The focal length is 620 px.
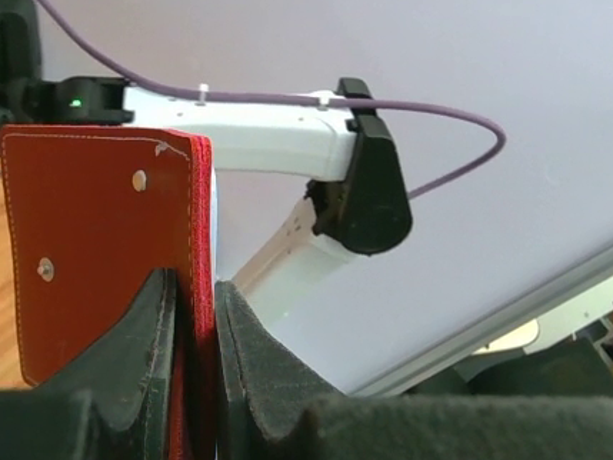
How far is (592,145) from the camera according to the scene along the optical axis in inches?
32.82

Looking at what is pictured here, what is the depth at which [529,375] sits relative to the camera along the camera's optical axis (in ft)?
9.312

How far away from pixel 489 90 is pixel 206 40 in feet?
1.291

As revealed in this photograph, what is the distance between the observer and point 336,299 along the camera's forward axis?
3.209 ft

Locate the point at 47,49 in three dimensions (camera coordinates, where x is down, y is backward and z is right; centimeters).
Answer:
(-29.4, -93.9, -42.0)

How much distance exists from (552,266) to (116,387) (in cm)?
88.8

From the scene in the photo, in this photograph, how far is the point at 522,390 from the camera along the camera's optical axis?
273.8 cm

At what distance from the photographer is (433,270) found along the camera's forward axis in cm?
93.0

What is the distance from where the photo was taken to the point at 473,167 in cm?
84.5

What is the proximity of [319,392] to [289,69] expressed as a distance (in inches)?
32.84

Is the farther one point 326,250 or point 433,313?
point 433,313

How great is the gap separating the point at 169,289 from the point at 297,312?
0.884 m

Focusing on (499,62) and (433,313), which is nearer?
(499,62)

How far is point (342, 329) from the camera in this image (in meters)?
0.993

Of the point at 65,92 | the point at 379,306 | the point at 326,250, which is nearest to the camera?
the point at 65,92

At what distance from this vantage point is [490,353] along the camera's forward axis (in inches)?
114.58

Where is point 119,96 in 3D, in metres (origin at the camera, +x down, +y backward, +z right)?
(-0.103, -0.457, -0.145)

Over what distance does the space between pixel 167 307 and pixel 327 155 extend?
1.239 ft

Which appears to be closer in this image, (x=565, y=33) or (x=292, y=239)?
(x=292, y=239)

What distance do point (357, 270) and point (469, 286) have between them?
0.156 metres

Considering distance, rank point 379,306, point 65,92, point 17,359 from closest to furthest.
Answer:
point 65,92 < point 17,359 < point 379,306

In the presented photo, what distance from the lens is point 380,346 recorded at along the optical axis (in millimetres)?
988

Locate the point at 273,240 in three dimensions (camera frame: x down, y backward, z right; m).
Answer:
(0.010, -0.593, -0.034)
